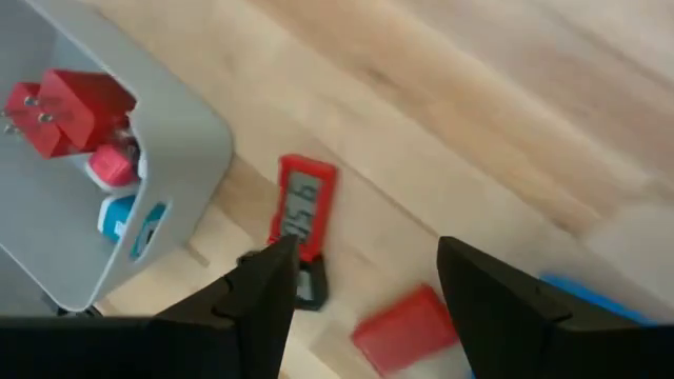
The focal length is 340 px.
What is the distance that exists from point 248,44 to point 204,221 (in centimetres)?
13.5

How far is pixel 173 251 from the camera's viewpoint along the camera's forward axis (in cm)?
28.7

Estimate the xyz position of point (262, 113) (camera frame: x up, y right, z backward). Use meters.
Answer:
(0.052, -0.050, -0.230)

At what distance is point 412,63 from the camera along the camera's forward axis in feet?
0.63

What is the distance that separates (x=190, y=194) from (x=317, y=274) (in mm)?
100

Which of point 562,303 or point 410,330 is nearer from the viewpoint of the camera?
point 562,303

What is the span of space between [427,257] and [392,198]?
0.140 ft

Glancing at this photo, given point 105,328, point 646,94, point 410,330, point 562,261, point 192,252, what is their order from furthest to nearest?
point 192,252 → point 410,330 → point 562,261 → point 646,94 → point 105,328

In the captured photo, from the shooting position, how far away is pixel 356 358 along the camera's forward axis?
246mm

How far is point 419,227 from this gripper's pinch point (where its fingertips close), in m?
0.11

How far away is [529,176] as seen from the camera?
0.18 m

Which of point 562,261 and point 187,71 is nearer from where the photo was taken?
point 562,261

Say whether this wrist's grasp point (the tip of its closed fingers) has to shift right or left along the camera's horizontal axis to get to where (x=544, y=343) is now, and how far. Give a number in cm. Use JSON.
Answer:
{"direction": "right", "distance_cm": 2.6}

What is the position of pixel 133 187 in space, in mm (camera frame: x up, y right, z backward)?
(2, -162, -269)

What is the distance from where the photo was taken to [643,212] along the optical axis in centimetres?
16.9

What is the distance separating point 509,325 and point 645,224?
0.16 metres

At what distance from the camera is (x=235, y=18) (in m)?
0.22

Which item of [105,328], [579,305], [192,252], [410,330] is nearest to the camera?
[105,328]

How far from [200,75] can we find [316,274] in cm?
16.1

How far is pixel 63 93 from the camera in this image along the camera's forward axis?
0.21m

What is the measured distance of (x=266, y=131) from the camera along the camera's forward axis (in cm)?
23.1

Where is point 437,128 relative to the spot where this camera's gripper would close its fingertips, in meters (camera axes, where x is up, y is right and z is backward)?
(0.054, 0.046, -0.085)

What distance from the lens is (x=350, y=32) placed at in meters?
0.20

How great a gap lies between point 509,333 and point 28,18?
34.1cm

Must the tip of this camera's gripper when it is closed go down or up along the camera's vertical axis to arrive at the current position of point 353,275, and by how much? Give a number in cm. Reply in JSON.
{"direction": "down", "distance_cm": 3.9}

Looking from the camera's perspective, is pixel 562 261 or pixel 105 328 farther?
pixel 562 261

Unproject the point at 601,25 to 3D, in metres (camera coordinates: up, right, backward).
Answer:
(0.077, 0.124, -0.159)
